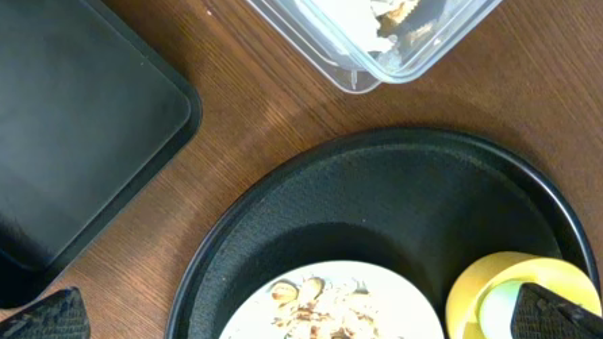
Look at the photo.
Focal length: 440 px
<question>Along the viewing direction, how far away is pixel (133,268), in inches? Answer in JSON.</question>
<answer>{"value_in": 12.7}</answer>
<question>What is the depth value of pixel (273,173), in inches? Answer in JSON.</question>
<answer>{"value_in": 12.7}</answer>
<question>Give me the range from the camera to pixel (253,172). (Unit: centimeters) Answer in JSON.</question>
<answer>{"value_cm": 32.6}</answer>
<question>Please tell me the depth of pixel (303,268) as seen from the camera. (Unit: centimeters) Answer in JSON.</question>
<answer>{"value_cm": 32.9}</answer>
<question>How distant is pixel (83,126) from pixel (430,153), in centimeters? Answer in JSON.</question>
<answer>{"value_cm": 25.4}</answer>
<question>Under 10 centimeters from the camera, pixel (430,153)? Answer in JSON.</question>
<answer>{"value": false}</answer>
